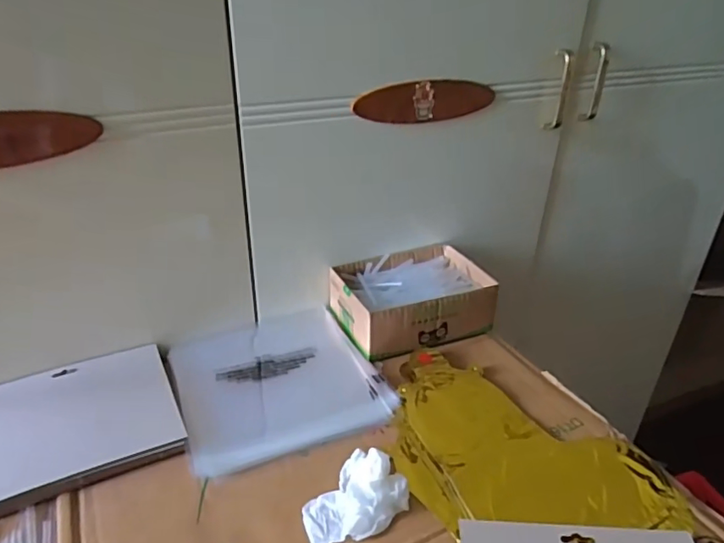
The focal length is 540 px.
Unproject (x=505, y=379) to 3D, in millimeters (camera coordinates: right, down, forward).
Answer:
(166, 126, 622)

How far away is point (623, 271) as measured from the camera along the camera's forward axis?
1393mm

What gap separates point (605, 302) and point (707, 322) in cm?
24.0

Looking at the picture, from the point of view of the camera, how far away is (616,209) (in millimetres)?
1365

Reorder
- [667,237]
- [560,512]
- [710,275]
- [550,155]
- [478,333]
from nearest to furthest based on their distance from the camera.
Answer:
[560,512]
[478,333]
[550,155]
[667,237]
[710,275]

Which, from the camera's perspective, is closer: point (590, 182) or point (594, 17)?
point (594, 17)

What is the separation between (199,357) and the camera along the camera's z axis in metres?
0.643

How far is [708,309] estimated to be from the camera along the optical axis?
1264 mm

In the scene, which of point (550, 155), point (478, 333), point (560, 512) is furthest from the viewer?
point (550, 155)

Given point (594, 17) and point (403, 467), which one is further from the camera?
point (594, 17)

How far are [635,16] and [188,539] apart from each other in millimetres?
1268

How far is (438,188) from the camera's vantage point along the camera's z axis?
79.5 centimetres

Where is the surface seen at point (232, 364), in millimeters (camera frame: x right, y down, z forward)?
(-154, 110, 634)

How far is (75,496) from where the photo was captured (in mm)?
477

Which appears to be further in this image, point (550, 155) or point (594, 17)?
point (550, 155)

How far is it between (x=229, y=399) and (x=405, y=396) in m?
0.192

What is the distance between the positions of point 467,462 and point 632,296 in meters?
1.064

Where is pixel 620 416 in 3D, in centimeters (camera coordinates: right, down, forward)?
(69.9, 39.2, 145.8)

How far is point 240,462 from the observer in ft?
1.695

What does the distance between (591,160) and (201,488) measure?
4.087 ft

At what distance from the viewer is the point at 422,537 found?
0.453m

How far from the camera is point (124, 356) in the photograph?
62.6cm

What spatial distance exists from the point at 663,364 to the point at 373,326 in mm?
1048
